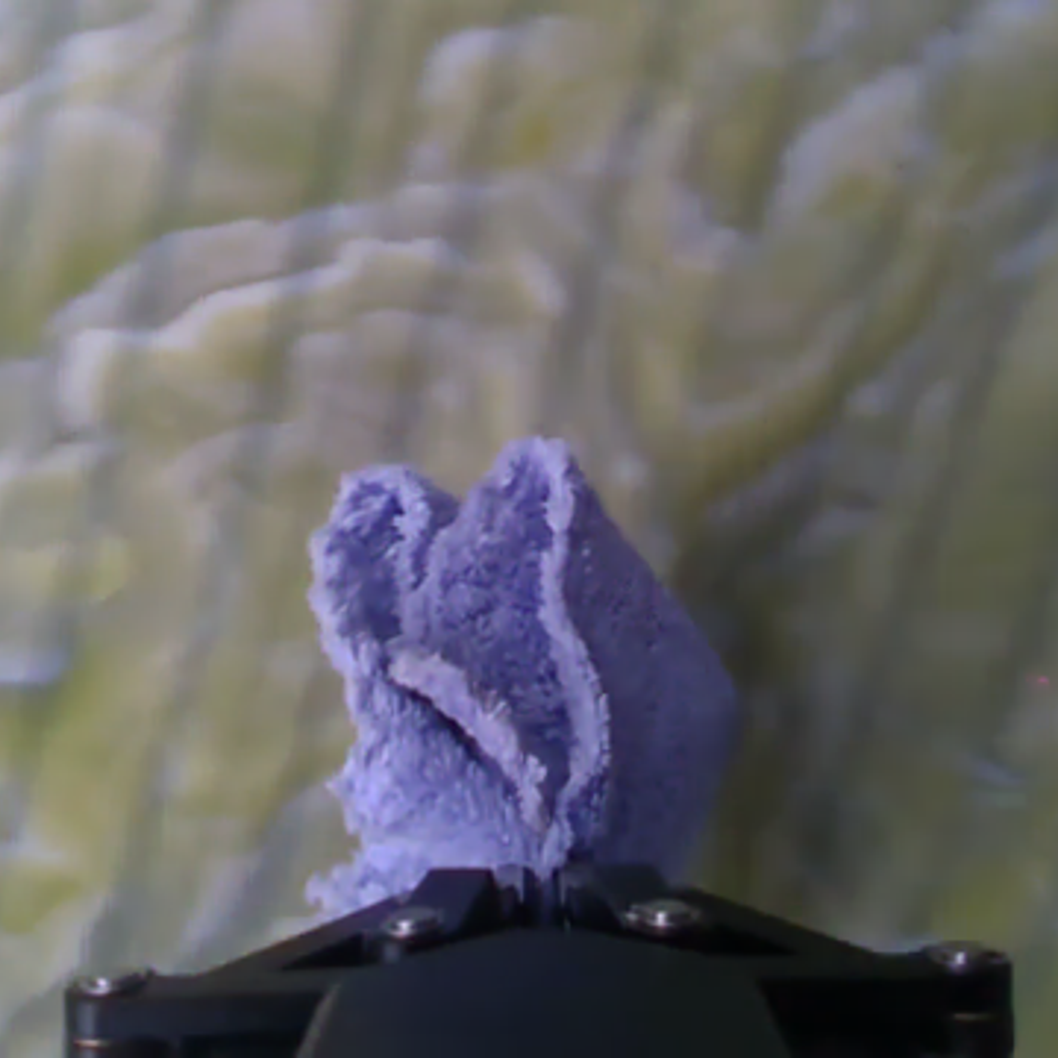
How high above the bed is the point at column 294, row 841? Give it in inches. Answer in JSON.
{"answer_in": 0.0}
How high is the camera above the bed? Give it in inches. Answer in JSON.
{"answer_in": 15.5}
